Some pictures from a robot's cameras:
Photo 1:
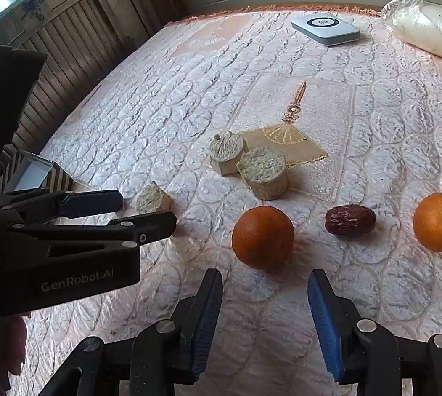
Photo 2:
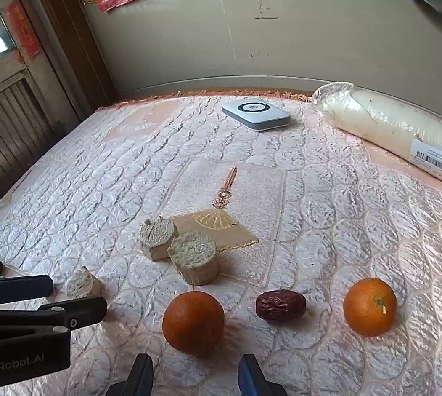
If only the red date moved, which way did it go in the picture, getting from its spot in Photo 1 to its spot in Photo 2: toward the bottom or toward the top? toward the bottom
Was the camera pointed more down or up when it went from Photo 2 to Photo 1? down
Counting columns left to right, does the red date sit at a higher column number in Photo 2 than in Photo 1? no
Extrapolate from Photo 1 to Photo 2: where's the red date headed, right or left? left
